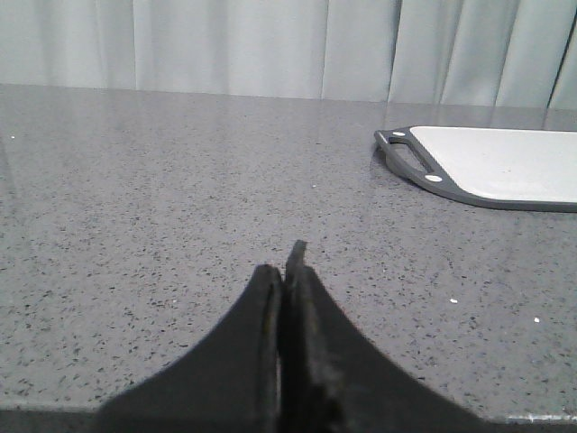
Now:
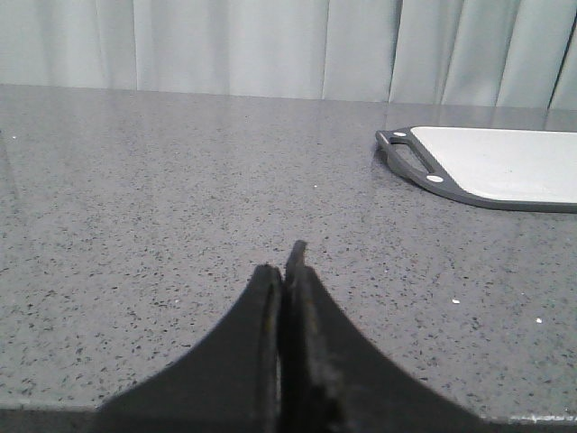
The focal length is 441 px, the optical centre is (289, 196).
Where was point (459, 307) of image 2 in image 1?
[457, 306]
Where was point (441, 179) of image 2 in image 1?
[440, 179]
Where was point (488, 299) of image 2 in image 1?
[486, 299]
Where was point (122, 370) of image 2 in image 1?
[119, 370]
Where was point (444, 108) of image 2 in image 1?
[444, 108]
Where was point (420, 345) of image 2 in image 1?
[418, 344]
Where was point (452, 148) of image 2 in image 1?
[451, 147]
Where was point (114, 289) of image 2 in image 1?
[112, 289]
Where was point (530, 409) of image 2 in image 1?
[527, 409]
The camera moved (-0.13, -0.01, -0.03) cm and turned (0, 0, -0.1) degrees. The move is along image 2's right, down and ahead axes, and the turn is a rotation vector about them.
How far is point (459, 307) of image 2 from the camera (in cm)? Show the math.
Same point in image 1: (457, 306)
Lens distortion: small
Corrected for the turn = (457, 306) rotated by (0, 0, 0.1) degrees = (457, 306)
Parallax in x = 457 - 459 = -2 px, too small to triangulate
Depth ~ 25.4 cm
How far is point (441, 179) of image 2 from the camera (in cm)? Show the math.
Same point in image 1: (440, 179)
Lens distortion: small
Corrected for the turn = (440, 179) rotated by (0, 0, 0.1) degrees = (440, 179)
Parallax in x = 440 - 441 = -1 px, too small to triangulate
Depth ~ 41.8 cm
